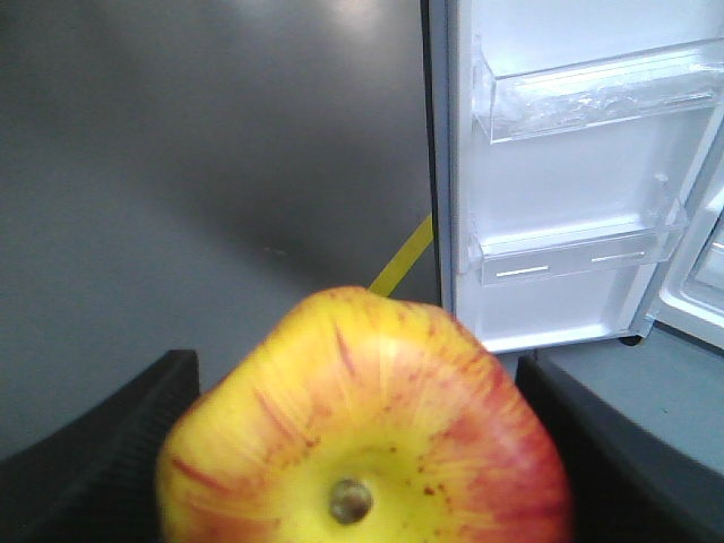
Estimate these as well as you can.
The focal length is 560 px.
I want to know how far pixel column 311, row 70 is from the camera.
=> 77.8 in
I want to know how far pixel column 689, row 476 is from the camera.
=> 2.9 in
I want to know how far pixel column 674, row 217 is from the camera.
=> 30.8 in
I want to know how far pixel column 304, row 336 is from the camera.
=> 3.6 in
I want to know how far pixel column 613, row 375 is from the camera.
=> 44.2 in
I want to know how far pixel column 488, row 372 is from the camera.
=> 3.7 in
